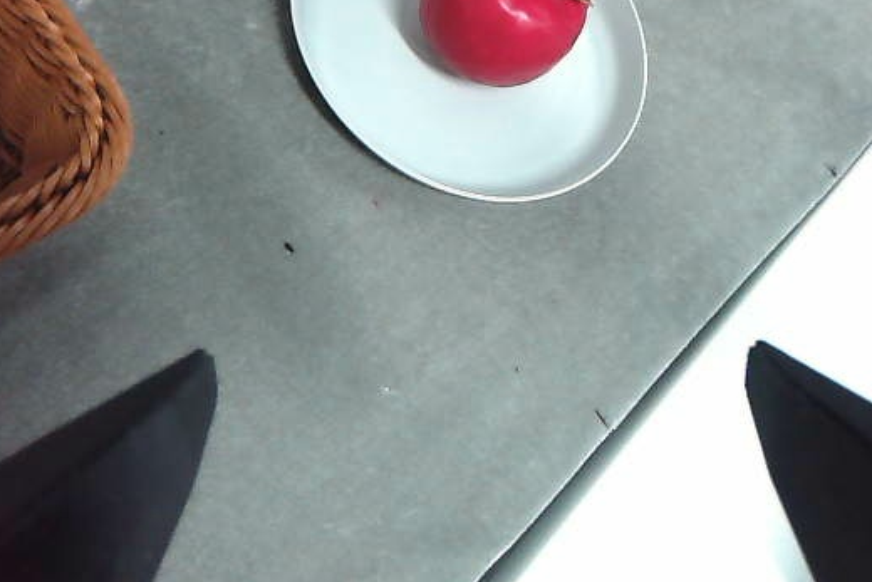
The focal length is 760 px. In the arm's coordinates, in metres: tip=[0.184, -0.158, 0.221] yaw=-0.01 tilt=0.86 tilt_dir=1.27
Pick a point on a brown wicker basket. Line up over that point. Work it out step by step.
Brown wicker basket: pixel (32, 128)
Going straight down, the gripper lands at: (323, 478)
Error right in the picture ≈ -0.117 m
Error up in the picture ≈ 0.109 m
Picture right, in the arm's axes = (cos(yaw), sin(yaw)) = (cos(-0.01), sin(-0.01)) = (1.000, -0.010)
Picture up, in the arm's axes = (-sin(yaw), cos(yaw)) = (0.010, 1.000)
Move = error right · picture right + error up · picture up = -0.117 · (1.000, -0.010) + 0.109 · (0.010, 1.000) = (-0.116, 0.110) m
Target = tip + move = (0.184, -0.158) + (-0.116, 0.110) = (0.068, -0.048) m
Distance to move = √((-0.116)² + 0.110²) = 0.160 m
Lined up before the move (within 0.02 m)? 0.160 ≥ 0.02, so no
